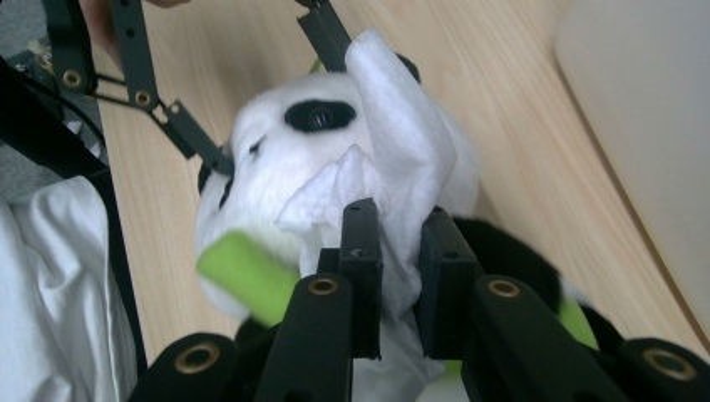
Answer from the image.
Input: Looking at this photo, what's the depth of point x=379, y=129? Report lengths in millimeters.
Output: About 92 mm
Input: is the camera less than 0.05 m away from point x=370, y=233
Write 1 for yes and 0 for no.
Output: 0
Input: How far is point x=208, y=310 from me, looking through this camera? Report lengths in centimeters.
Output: About 22 cm
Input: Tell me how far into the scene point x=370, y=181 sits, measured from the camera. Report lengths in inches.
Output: About 4 in
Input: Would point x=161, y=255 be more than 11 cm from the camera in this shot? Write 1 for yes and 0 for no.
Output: 1
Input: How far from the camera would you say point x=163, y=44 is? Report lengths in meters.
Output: About 0.29 m
